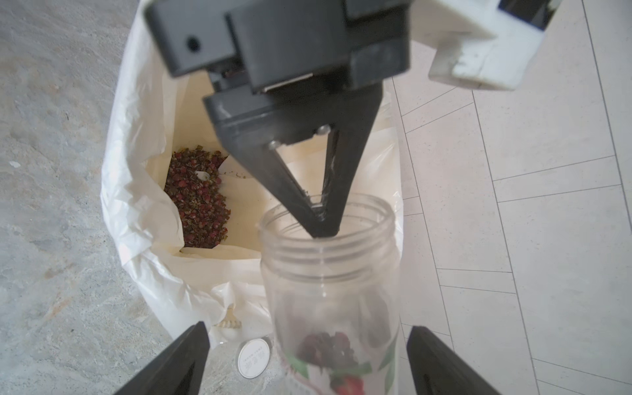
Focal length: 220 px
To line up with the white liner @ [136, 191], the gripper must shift left.
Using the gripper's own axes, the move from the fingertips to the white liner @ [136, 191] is 8.5 cm to the left, 4.6 cm up and 3.8 cm forward.
